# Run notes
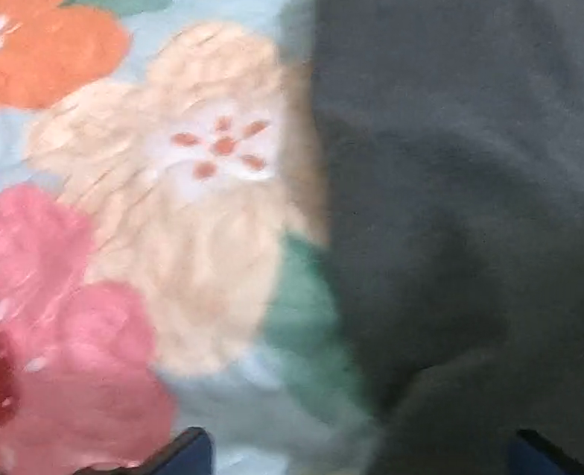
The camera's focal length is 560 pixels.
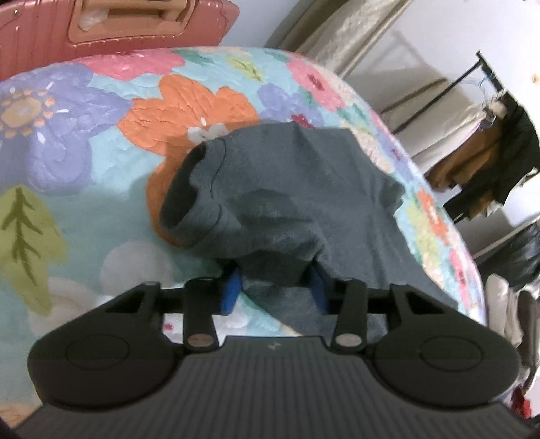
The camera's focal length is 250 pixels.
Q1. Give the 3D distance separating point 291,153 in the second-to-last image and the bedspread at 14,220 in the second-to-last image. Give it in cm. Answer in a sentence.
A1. The Euclidean distance from point 291,153 in the second-to-last image to the bedspread at 14,220 in the second-to-last image measures 12.3 cm.

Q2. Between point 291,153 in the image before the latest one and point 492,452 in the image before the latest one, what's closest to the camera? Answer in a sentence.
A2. Of point 291,153 in the image before the latest one and point 492,452 in the image before the latest one, the lower depth value goes to point 492,452 in the image before the latest one.

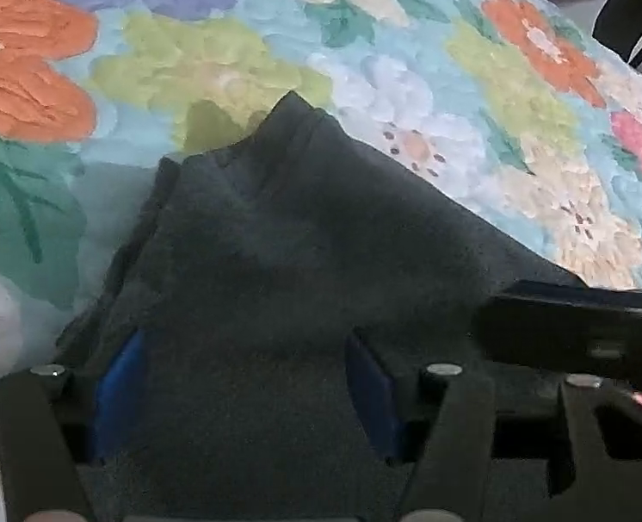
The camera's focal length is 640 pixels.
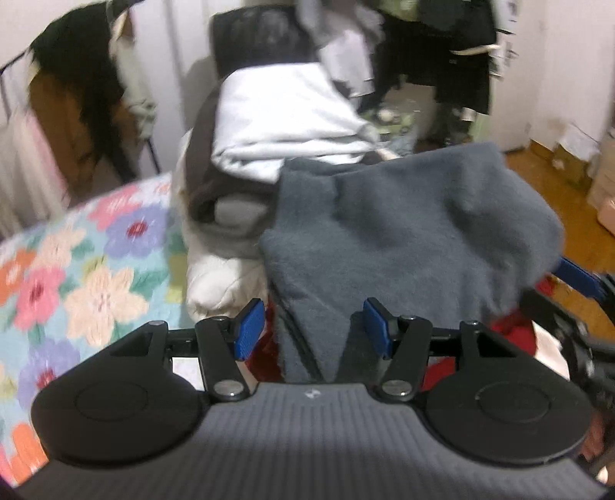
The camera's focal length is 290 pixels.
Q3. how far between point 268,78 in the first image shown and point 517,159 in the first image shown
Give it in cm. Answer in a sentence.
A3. The Euclidean distance from point 268,78 in the first image shown to point 517,159 in the first image shown measures 12.1 cm.

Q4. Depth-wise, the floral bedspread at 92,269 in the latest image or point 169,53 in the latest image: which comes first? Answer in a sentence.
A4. Of the floral bedspread at 92,269 in the latest image and point 169,53 in the latest image, the shallower in depth is the floral bedspread at 92,269 in the latest image.

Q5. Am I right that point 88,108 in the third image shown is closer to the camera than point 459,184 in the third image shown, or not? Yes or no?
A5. Yes

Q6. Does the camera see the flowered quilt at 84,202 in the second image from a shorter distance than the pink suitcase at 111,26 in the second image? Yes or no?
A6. Yes

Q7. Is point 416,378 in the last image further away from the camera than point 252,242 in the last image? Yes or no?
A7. No

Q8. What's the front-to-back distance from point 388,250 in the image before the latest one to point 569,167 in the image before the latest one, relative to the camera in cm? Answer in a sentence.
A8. The offset in depth of point 569,167 in the image before the latest one relative to point 388,250 in the image before the latest one is 25.4 cm.

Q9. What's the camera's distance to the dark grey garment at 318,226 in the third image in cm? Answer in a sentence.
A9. Along the camera's viewing axis, the dark grey garment at 318,226 in the third image is 23.9 cm out.

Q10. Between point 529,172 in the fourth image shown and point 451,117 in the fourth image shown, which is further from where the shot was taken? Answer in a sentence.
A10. Of point 451,117 in the fourth image shown and point 529,172 in the fourth image shown, the one sitting further away is point 529,172 in the fourth image shown.

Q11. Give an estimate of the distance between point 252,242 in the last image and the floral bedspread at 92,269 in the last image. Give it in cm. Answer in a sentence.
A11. Between point 252,242 in the last image and the floral bedspread at 92,269 in the last image, the distance is 36.4 cm.

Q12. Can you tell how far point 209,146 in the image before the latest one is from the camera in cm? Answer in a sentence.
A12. In camera coordinates, point 209,146 in the image before the latest one has a depth of 28.6 cm.

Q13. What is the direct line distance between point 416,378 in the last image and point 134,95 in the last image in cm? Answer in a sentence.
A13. The actual distance between point 416,378 in the last image and point 134,95 in the last image is close to 99.6 cm.

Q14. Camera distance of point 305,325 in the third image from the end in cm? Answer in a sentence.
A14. Point 305,325 in the third image from the end is at a depth of 16.7 cm.

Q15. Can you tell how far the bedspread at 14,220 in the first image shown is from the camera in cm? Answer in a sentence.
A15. From the lens, the bedspread at 14,220 in the first image shown is about 22.1 cm away.

